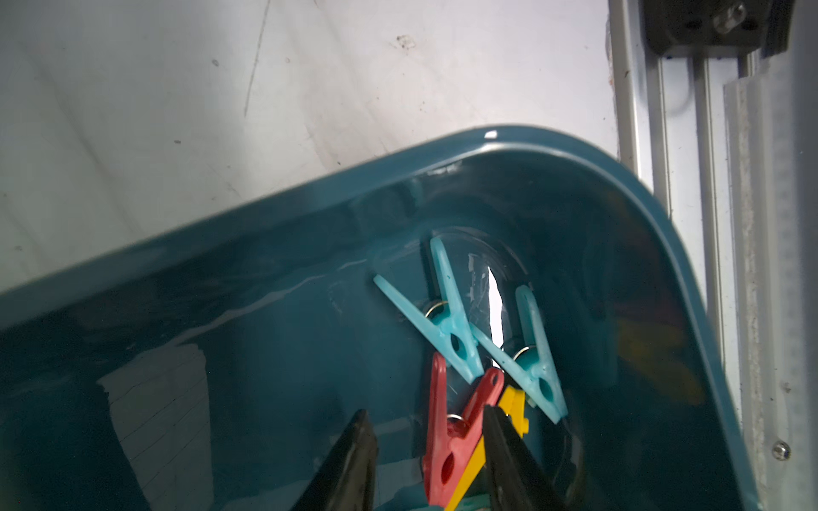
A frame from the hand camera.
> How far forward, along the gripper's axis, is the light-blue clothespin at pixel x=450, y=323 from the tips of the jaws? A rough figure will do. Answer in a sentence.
Projected onto the approach axis, the distance from the fingertips to the light-blue clothespin at pixel x=450, y=323 comes to 3 cm.
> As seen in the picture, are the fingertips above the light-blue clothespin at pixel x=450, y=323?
No.
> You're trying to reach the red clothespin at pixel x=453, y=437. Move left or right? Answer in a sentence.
Compared with the jaws, the red clothespin at pixel x=453, y=437 is off to the right.
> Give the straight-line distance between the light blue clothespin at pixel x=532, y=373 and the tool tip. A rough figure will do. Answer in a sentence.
The distance from the fingertips to the light blue clothespin at pixel x=532, y=373 is 5 cm.
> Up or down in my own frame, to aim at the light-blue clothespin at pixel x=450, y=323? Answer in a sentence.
In this camera frame, the fingers aim at the light-blue clothespin at pixel x=450, y=323 once they move up.
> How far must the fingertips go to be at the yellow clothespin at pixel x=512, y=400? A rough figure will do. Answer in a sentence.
The gap from the gripper tips to the yellow clothespin at pixel x=512, y=400 is around 5 cm.
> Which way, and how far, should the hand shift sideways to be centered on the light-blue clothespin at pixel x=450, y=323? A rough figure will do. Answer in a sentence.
The left/right displacement of the light-blue clothespin at pixel x=450, y=323 relative to the tool tip is 1 cm right.
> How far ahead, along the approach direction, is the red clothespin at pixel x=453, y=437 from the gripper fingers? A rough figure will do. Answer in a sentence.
In the pointing direction, the distance still to close between the jaws and the red clothespin at pixel x=453, y=437 is 1 cm.
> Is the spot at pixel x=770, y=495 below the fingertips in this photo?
Yes.
